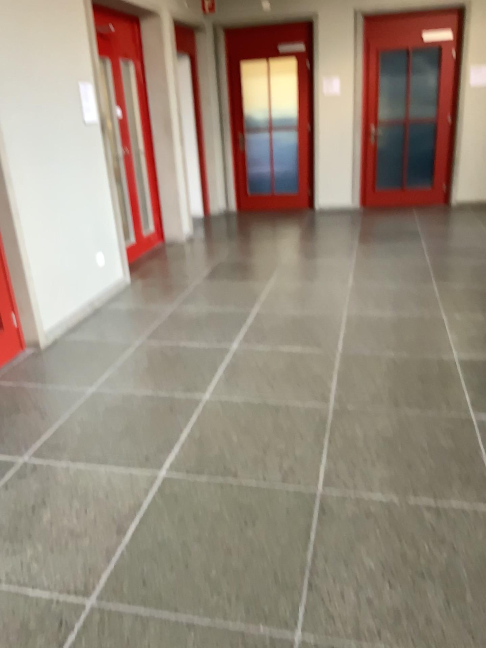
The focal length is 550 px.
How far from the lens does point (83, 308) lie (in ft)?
14.4

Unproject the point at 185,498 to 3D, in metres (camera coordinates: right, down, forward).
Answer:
(-0.25, 0.73, 2.26)

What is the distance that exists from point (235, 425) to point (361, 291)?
2.19 meters

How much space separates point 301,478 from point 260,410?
23.7 inches

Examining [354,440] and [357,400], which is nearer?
[354,440]

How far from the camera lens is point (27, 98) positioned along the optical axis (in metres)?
3.53

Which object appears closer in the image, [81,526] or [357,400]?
[81,526]

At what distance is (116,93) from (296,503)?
4.15m

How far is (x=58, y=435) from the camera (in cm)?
275

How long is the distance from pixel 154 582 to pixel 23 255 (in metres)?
2.44

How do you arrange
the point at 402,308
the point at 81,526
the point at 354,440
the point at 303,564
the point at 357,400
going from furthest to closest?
1. the point at 402,308
2. the point at 357,400
3. the point at 354,440
4. the point at 81,526
5. the point at 303,564

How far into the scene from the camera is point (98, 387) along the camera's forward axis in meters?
3.23

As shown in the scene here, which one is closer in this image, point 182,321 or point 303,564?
point 303,564

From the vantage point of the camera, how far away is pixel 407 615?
67.4 inches

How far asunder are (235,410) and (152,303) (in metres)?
1.91

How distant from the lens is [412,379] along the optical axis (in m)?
3.11

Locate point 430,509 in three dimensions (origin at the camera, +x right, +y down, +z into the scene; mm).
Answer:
(729, 731, 2137)

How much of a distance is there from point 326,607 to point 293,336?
7.13 ft

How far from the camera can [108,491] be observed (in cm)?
233

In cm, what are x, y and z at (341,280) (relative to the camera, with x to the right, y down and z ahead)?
(86, -36, 480)

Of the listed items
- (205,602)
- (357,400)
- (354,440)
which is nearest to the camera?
(205,602)

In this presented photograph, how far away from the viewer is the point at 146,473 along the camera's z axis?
2.43 meters

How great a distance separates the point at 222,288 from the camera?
478 cm
